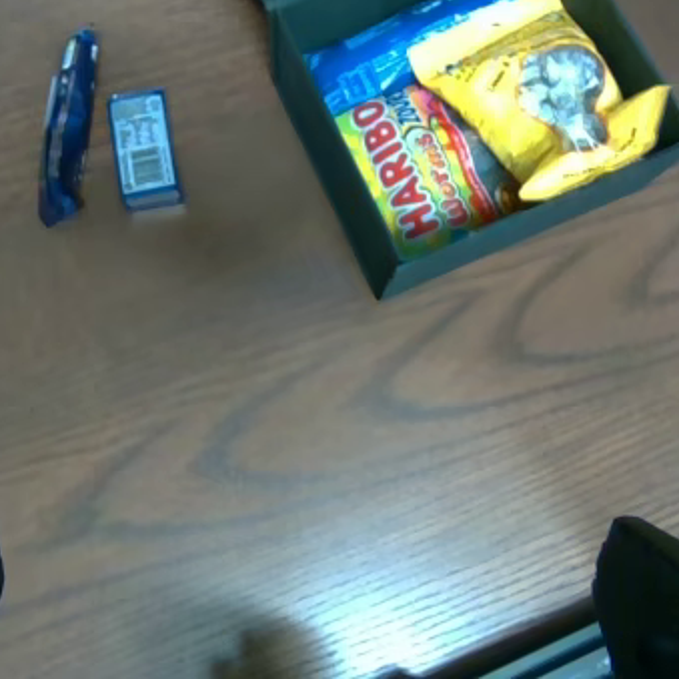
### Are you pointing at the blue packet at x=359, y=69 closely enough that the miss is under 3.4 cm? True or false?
false

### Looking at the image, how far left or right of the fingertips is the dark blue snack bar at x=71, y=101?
left 14.9 cm

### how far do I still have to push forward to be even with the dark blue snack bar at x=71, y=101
38.9 cm

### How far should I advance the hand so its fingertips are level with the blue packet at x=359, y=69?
38.9 cm

